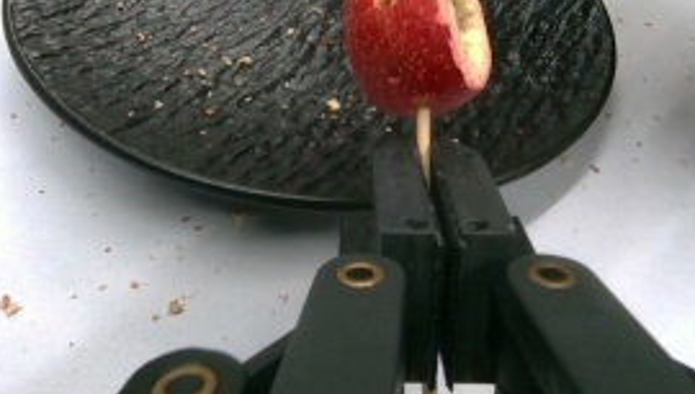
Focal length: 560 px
Can you measure the surface at (492,238) to the black textured plate located at (207,39)? Answer in a sentence. Answer: They're about 0.141 m apart.
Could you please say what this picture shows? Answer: The picture shows a black gripper holding a piece of red fruit on a wooden stick over a dark, crumb-covered plate.
Is the thin wooden skewer located at (420,130) nearer the camera than the black textured plate located at (207,39), or is it the reverse? Answer in a sentence. Answer: The closer one is the thin wooden skewer.
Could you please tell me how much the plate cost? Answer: I'm sorry, but I can't tell the plate's price from the photo.
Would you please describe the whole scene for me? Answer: A black two-fingered gripper is holding a thin wooden stick with a piece of red-skinned fruit, which looks like an apple, on its end. Behind it is a round black plate with a textured surface, resting on a white surface. Small crumbs are scattered on the plate and around it.
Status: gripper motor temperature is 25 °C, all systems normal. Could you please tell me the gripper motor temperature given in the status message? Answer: The reported gripper motor temperature is 25 °C.
Which one is less deep in the scene, the surface at (47,271) or the surface at (492,238)? Answer in a sentence. Answer: The surface at (492,238) is closest.
